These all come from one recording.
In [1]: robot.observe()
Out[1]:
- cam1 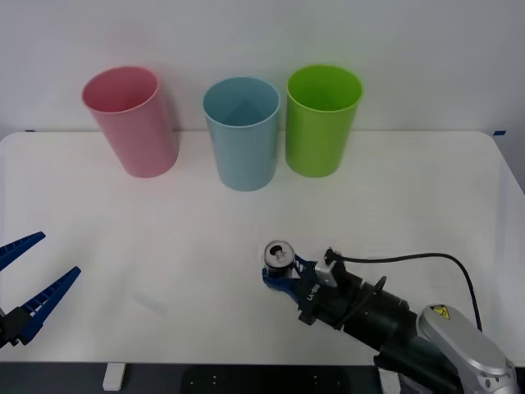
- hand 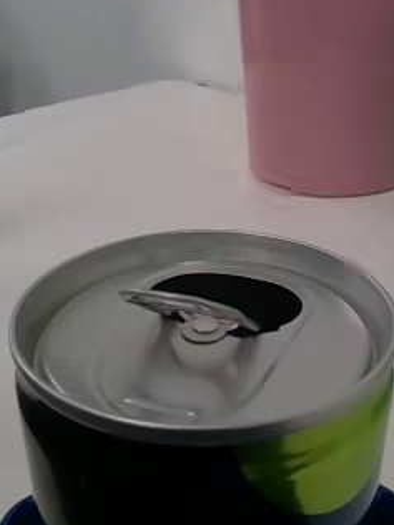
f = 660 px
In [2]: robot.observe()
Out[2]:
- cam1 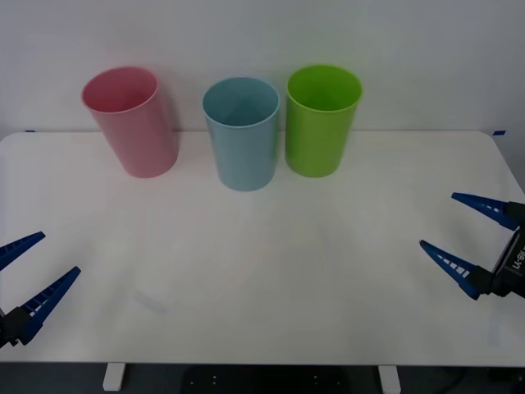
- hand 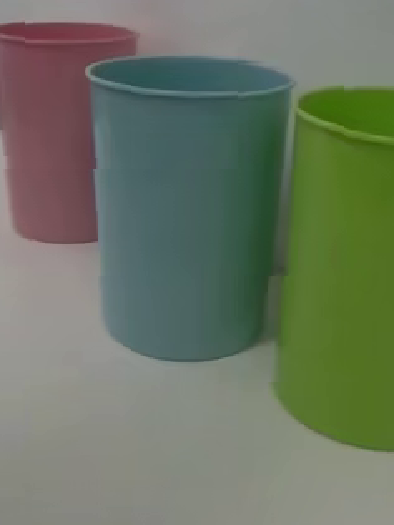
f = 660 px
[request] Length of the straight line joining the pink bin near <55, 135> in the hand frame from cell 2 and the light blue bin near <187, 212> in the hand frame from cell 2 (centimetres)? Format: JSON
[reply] {"estimate_cm": 27.0}
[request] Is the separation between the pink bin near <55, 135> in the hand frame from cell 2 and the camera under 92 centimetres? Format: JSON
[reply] {"estimate": true}
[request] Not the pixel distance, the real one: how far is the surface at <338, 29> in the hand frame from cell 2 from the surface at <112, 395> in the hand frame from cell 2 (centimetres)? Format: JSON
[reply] {"estimate_cm": 36.4}
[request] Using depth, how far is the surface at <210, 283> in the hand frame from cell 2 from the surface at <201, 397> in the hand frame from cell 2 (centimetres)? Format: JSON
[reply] {"estimate_cm": 9.0}
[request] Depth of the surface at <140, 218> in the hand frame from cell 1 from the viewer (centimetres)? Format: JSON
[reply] {"estimate_cm": 52.0}
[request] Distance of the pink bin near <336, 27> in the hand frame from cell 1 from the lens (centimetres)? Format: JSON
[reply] {"estimate_cm": 46.1}
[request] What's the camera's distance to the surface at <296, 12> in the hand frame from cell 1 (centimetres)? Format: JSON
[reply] {"estimate_cm": 46.6}
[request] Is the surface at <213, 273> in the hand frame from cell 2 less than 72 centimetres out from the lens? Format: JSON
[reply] {"estimate": true}
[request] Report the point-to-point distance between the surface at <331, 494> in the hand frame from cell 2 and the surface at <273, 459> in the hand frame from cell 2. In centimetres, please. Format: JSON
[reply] {"estimate_cm": 4.7}
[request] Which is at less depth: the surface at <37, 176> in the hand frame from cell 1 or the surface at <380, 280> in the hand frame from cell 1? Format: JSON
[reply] {"estimate": "surface at <380, 280> in the hand frame from cell 1"}
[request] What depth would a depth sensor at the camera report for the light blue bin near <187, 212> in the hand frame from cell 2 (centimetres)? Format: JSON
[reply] {"estimate_cm": 49.0}
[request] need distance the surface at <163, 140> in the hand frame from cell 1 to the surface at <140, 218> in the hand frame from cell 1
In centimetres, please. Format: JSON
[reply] {"estimate_cm": 20.4}
